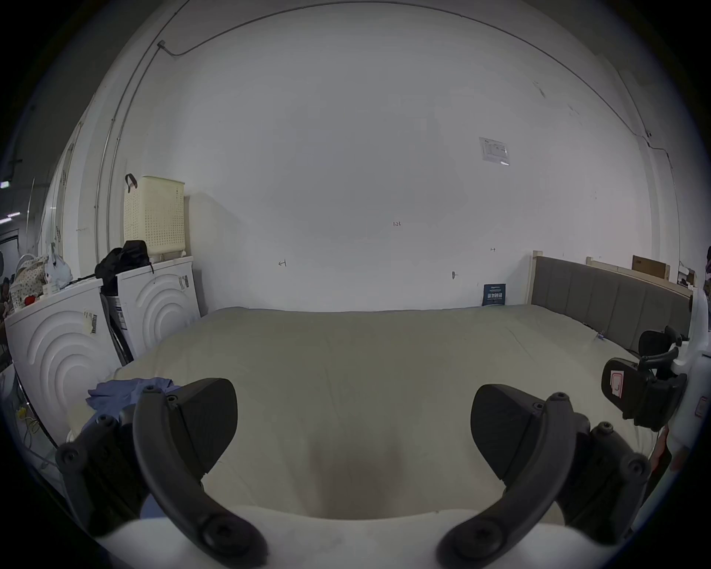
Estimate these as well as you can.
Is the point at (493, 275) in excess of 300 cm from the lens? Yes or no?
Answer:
no
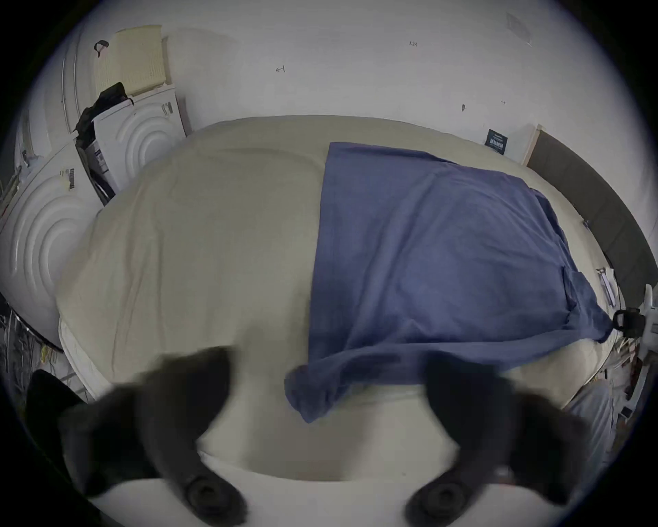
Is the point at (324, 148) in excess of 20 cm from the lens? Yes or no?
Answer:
yes
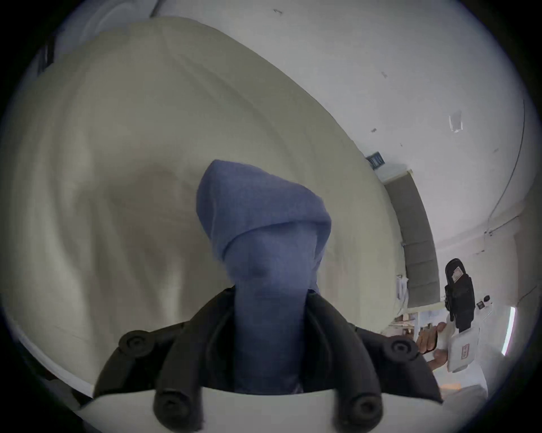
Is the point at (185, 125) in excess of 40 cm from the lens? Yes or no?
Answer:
no
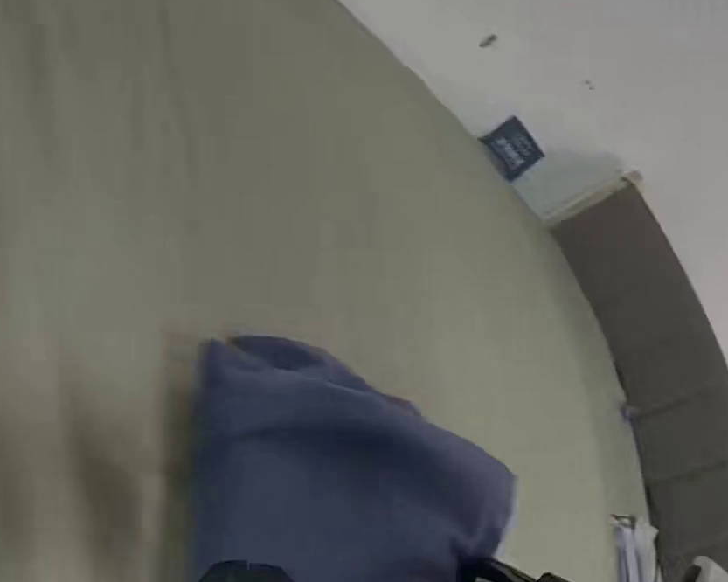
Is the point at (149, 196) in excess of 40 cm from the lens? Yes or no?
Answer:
no
